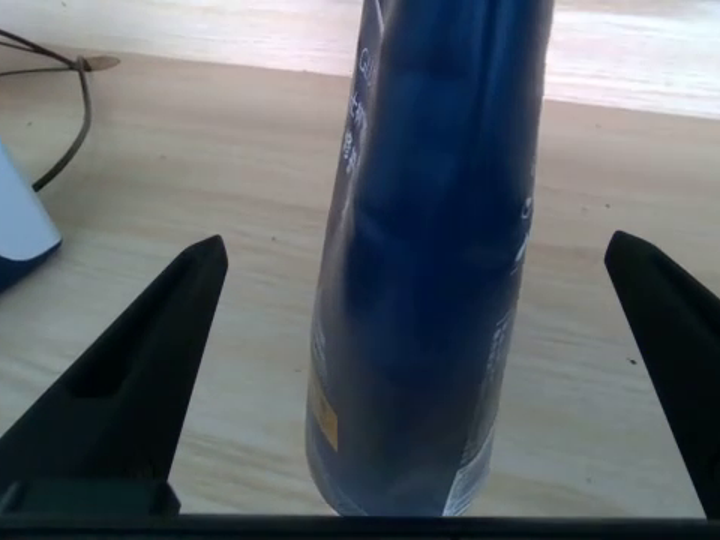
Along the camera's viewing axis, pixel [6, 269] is 10 inches out.
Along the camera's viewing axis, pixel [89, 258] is 11 inches out.
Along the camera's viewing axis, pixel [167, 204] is 13 inches out.
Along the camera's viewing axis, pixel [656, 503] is 7 inches out.
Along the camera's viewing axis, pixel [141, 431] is 3 inches out.
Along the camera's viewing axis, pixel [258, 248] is 11 inches out.
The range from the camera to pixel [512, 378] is 9 inches.
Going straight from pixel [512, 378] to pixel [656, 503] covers 3 inches.
